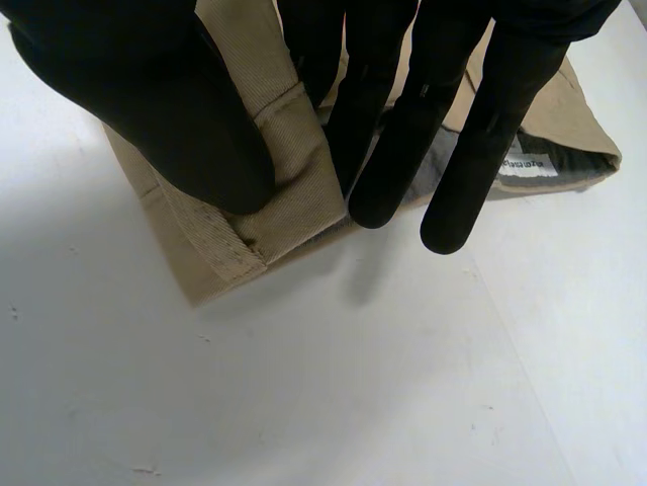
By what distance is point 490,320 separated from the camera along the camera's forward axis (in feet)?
0.637

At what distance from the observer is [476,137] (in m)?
0.117

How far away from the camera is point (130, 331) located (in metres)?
0.122

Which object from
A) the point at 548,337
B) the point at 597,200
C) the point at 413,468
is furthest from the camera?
the point at 597,200

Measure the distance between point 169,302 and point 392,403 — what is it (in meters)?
0.092

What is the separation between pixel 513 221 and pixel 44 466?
0.234 meters

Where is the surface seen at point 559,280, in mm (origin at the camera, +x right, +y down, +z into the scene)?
(140, 24, 232)

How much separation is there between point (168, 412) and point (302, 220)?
7.0cm

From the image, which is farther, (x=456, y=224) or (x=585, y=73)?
(x=585, y=73)

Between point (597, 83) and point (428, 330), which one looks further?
point (597, 83)

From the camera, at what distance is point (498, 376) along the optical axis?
0.184m

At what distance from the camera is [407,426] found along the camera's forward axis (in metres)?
0.154

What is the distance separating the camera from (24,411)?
0.344 ft

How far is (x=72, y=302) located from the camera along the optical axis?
0.118 metres

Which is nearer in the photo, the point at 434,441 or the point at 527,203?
the point at 434,441

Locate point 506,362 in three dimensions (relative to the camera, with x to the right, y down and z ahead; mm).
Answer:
(90, 59, 189)

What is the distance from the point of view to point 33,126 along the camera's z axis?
0.429 ft

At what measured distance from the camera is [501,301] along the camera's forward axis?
0.666 feet

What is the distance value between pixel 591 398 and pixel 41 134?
277 millimetres

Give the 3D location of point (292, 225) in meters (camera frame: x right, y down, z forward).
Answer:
(-0.008, -0.004, 0.118)

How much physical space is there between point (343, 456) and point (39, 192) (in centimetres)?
13.3

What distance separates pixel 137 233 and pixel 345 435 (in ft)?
0.330

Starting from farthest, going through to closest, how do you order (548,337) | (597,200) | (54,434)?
(597,200) > (548,337) > (54,434)
